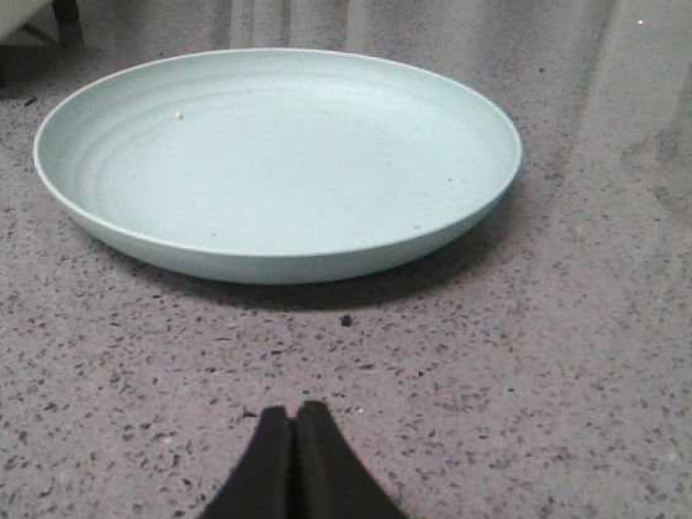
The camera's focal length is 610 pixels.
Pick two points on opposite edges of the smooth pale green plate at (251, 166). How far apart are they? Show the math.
True size ≈ 18.4 cm
Opposite edges: (36, 166), (517, 166)
Apparent size = 517 - 36 = 481 px
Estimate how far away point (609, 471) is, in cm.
16.1
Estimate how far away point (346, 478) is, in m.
0.086
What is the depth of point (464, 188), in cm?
26.7
